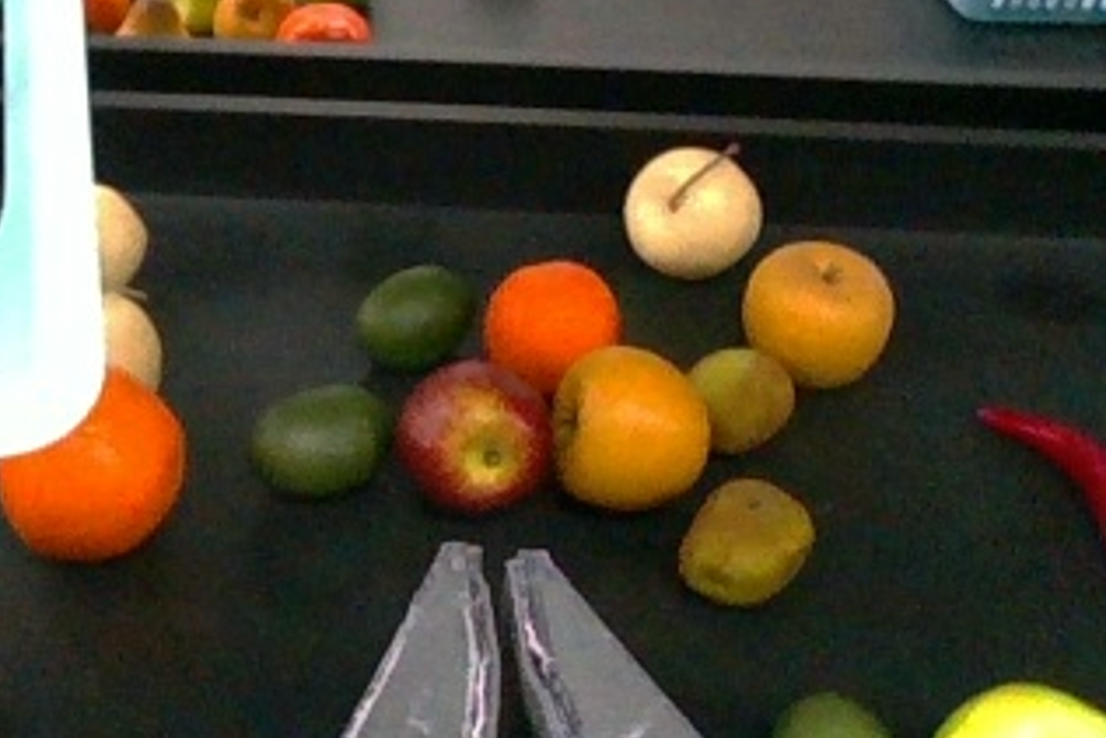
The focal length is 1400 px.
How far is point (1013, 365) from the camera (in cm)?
84.9
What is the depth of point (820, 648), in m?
0.660
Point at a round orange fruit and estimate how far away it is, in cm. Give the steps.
Pixel: (628, 407)
Opposite edges: (631, 348), (631, 508)
Size in the image = 508 − 348 = 160 px
Actual size ≈ 8.6 cm
Distance = focal length × actual size / size in the image = 1400 × 8.6 / 160 = 75.2 cm
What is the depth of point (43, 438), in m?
0.342
